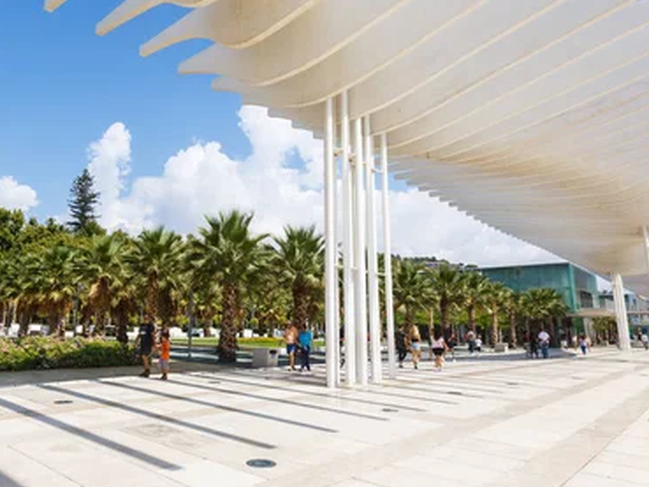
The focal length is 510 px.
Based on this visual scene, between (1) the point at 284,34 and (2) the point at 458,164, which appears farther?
(2) the point at 458,164

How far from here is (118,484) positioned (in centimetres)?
439

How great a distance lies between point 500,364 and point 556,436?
17.5 meters

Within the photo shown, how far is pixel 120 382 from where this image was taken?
11598 millimetres

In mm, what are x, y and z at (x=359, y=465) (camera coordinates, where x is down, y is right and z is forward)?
(2297, 331, 5500)

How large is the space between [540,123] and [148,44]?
12175 millimetres

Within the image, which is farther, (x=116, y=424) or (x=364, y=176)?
(x=364, y=176)

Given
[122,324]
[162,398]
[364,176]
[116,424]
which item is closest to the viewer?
[116,424]

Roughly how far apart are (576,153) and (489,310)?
111 ft

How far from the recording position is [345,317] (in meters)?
12.8

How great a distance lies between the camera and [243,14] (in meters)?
9.89

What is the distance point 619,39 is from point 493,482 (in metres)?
11.3

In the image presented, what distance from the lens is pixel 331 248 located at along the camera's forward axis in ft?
40.1

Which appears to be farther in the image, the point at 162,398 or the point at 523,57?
the point at 523,57

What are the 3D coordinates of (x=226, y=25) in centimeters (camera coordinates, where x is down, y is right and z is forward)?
(-444, -203, 1017)

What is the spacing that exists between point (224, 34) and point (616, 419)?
9960mm

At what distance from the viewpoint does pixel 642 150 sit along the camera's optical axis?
1918 cm

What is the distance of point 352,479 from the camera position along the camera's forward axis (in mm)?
4990

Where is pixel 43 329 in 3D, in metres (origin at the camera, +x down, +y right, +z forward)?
(7.72, -25.13, 42.86)

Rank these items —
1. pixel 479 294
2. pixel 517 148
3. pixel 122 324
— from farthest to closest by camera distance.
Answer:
1. pixel 479 294
2. pixel 122 324
3. pixel 517 148

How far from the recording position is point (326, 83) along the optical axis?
41.4ft

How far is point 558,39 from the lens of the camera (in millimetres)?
11205

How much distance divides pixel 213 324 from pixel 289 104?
214 feet
